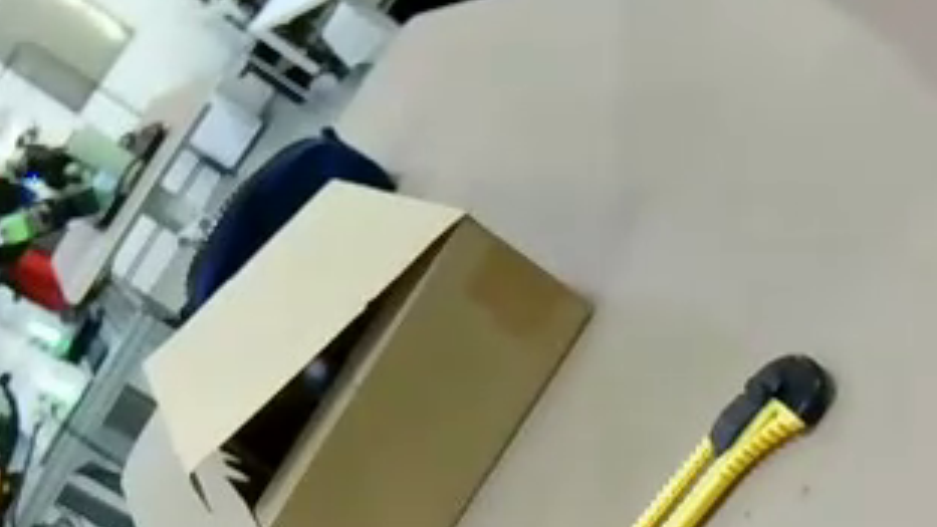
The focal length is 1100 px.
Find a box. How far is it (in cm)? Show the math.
Location: (441, 326)
Endpoints: (254, 512), (465, 214)
Size in the image = sqrt((465 - 254)**2 + (512 - 214)**2) = 365 px
Physical size ~ 17.4 cm
Depth = focal length * physical size / size in the image = 1100 * 17.4 / 365 = 52.4 cm
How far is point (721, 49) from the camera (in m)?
0.58
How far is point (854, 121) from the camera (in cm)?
45.0
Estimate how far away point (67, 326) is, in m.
2.55
